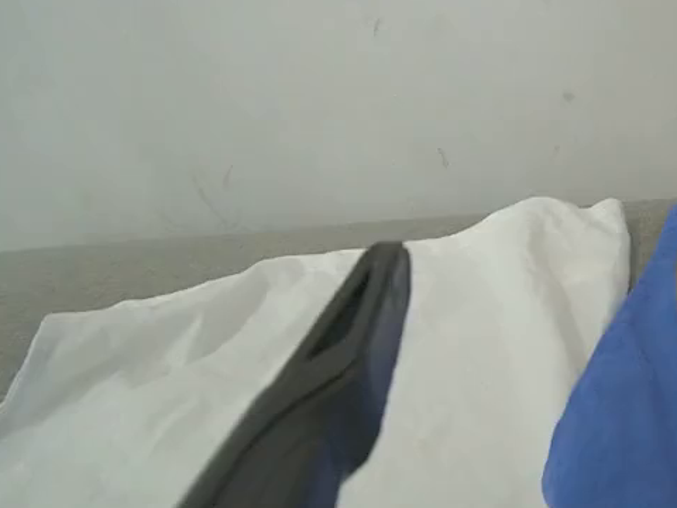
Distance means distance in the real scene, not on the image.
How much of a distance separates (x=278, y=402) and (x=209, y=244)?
1.637 feet

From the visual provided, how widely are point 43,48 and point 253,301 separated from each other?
0.423 metres

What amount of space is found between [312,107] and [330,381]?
1.937 ft

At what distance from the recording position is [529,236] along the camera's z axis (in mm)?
396

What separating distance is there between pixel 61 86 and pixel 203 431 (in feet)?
1.666

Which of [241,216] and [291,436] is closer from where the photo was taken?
[291,436]

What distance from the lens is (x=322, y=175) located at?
70.1 cm

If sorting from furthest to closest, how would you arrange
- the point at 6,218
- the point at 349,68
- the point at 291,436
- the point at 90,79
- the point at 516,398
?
the point at 6,218 > the point at 90,79 > the point at 349,68 > the point at 516,398 > the point at 291,436

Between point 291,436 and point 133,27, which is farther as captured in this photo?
point 133,27

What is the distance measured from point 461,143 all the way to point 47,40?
39.9 cm

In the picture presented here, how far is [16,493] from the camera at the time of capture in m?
0.365

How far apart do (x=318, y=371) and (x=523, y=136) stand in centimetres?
53.9

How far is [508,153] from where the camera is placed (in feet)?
1.989

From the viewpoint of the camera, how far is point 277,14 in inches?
24.21

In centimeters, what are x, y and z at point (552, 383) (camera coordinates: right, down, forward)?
(8.8, 5.5, 28.9)

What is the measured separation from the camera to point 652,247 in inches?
15.11

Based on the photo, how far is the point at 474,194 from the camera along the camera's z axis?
2.117 ft

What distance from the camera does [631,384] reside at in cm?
27.1

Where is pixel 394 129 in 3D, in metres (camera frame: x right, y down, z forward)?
(0.048, -0.112, 0.638)

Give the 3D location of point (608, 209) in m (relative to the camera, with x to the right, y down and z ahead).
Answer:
(0.164, -0.025, 0.412)

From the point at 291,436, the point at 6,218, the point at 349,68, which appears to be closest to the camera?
the point at 291,436

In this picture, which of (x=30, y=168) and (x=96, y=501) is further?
(x=30, y=168)

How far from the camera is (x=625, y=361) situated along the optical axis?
28.5cm
